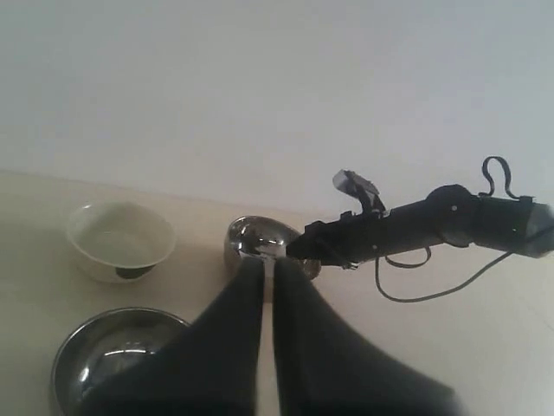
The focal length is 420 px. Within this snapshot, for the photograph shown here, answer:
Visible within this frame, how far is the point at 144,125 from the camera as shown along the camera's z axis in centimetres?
63.6

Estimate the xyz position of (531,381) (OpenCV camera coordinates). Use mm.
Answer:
(393, 295, 657)

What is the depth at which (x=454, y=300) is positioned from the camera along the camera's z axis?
0.778 m

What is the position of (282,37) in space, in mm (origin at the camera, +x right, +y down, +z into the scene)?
(10, -213, 604)

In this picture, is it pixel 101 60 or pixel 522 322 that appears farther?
pixel 522 322

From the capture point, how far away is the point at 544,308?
888 mm

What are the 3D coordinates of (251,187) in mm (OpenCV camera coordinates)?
(-43, -2, 760)

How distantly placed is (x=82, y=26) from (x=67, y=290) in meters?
0.321

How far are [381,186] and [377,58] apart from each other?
0.273 meters

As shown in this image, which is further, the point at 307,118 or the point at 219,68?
the point at 307,118

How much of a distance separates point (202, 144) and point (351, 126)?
254mm

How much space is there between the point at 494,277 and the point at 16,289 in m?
0.886

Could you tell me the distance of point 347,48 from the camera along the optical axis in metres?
0.637

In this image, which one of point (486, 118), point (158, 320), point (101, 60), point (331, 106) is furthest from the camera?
point (486, 118)

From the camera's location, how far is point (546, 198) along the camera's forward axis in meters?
0.994

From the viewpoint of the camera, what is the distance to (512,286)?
3.025 feet

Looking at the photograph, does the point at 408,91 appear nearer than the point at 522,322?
Yes

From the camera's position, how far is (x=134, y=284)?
1.714 ft

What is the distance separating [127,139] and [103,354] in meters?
0.349

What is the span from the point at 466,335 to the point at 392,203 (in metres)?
0.287

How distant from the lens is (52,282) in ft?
1.582

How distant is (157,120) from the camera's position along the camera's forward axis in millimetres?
636

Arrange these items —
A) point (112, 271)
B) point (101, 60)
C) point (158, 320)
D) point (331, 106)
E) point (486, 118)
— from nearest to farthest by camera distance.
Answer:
1. point (158, 320)
2. point (112, 271)
3. point (101, 60)
4. point (331, 106)
5. point (486, 118)
